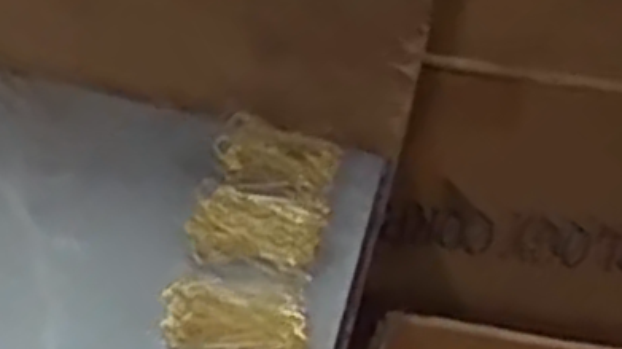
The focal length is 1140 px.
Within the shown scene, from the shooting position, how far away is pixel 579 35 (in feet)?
2.45

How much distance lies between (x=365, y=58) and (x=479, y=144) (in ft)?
0.54

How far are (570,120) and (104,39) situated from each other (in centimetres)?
31.8

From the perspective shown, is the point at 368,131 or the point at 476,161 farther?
the point at 476,161

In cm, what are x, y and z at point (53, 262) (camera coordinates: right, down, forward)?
(-13.8, 4.7, 60.5)

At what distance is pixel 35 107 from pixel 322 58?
182 mm

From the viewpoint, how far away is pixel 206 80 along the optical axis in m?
0.76

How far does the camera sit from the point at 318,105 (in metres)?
0.75

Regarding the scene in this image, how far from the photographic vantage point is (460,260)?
2.705 feet

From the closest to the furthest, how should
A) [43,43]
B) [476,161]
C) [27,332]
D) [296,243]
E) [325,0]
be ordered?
[27,332], [296,243], [325,0], [43,43], [476,161]

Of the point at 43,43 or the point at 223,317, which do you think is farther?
the point at 43,43

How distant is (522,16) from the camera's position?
749mm

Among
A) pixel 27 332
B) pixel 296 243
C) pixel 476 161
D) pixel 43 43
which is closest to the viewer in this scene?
pixel 27 332

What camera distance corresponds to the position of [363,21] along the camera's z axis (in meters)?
0.69

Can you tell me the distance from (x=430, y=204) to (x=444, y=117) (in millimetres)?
63

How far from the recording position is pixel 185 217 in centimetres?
63.6

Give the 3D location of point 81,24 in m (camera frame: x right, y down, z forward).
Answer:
(-0.154, -0.100, 0.762)

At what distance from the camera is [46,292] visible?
23.20 inches

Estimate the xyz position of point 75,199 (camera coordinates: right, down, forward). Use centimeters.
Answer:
(-13.5, 1.4, 64.7)

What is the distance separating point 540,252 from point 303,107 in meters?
0.21

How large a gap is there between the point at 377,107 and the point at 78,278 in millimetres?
231

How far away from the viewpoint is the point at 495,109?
2.587 ft

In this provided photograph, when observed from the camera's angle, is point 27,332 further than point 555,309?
No
